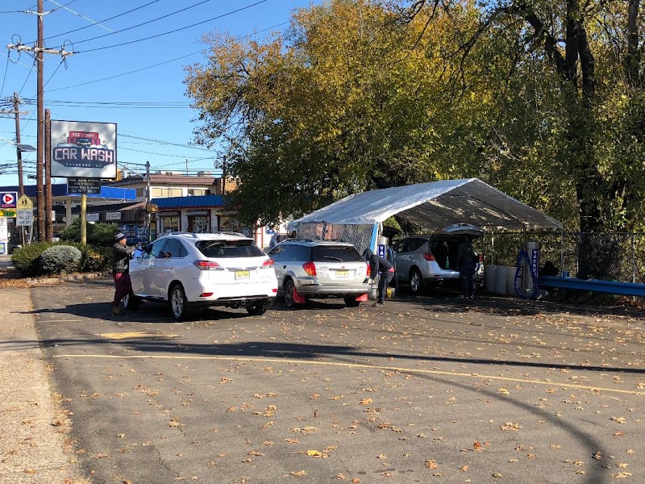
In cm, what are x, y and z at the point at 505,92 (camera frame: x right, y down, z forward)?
(476, -390, 1908)

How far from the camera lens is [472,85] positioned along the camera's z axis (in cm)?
2425

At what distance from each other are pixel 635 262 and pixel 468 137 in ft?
17.9

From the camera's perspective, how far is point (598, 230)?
1969 centimetres

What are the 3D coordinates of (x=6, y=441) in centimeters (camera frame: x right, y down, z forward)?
(-265, 167, 613)

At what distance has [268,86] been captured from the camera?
2981 cm

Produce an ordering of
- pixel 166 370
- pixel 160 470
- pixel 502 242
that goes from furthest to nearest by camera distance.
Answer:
1. pixel 502 242
2. pixel 166 370
3. pixel 160 470

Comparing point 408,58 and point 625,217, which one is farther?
point 408,58

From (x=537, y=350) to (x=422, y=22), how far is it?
810 inches

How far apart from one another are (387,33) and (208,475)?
774 inches

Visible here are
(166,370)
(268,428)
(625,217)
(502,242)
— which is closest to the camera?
(268,428)

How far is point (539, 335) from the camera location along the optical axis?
12.7 metres

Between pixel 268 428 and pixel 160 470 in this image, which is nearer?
pixel 160 470

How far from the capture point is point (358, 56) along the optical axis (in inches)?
1045

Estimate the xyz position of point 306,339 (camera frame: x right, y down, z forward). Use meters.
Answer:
(-0.26, 1.61, 12.09)

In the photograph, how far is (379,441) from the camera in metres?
6.08

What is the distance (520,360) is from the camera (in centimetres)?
1013

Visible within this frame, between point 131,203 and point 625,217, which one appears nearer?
point 625,217

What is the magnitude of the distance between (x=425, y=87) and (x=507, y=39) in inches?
256

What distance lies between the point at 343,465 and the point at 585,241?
51.2 feet

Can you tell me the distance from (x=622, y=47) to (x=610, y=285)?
606 cm

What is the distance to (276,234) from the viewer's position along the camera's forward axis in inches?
1769

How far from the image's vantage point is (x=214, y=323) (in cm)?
1415
